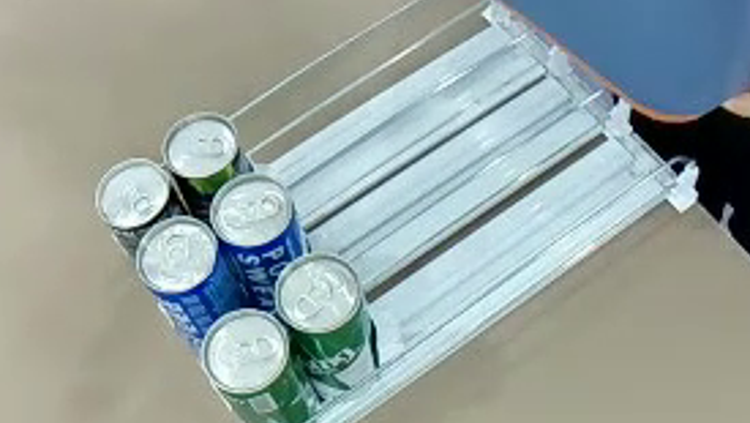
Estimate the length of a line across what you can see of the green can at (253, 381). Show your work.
Actual size ~ 4.4 cm
Endpoints: (225, 395), (294, 363)
Apparent size = sqrt((294 - 225)**2 + (395 - 363)**2) = 76 px
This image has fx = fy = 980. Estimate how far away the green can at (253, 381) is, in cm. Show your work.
Depth = focal length * actual size / apparent size = 980 * 4.4 / 76 = 56.7 cm
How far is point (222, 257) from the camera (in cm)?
59.3
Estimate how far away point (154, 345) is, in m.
0.718
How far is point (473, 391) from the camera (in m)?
0.688
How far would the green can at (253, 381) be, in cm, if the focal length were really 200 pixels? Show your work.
Depth = focal length * actual size / apparent size = 200 * 4.4 / 76 = 11.6 cm
